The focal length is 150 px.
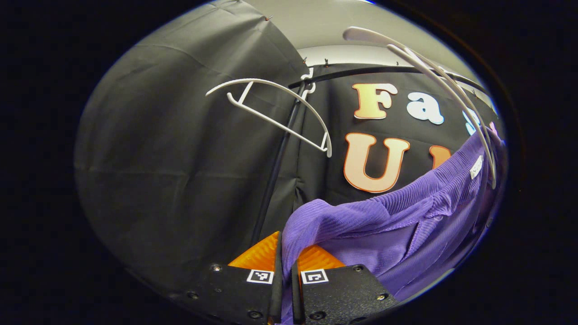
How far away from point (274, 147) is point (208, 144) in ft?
1.157

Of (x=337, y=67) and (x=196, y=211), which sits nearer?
(x=196, y=211)

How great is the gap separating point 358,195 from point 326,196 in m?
0.185

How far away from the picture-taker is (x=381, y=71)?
0.181 m

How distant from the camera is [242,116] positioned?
494 mm

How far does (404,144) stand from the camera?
0.498 m

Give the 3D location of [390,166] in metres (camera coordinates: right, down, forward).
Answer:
(0.471, 0.011, 0.543)

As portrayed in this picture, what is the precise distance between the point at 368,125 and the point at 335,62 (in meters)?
0.710

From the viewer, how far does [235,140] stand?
1.621 feet

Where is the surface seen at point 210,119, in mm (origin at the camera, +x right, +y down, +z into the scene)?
(-242, -158, 382)

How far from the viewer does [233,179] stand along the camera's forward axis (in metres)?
0.516

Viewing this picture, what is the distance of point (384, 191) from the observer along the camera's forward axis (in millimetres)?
546

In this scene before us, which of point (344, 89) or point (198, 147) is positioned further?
point (344, 89)

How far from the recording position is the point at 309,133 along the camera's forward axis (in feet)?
2.753

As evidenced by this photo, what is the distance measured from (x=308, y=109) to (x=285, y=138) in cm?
63.0

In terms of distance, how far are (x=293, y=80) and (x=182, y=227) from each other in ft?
3.197

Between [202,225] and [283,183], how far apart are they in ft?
1.658

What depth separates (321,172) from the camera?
821 mm

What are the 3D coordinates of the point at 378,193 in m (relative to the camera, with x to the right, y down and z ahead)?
(0.421, 0.153, 0.567)

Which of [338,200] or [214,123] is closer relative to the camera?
[214,123]

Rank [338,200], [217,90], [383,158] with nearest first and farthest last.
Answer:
[217,90]
[383,158]
[338,200]

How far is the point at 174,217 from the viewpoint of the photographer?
0.311m

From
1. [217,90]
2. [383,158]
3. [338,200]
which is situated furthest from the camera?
[338,200]
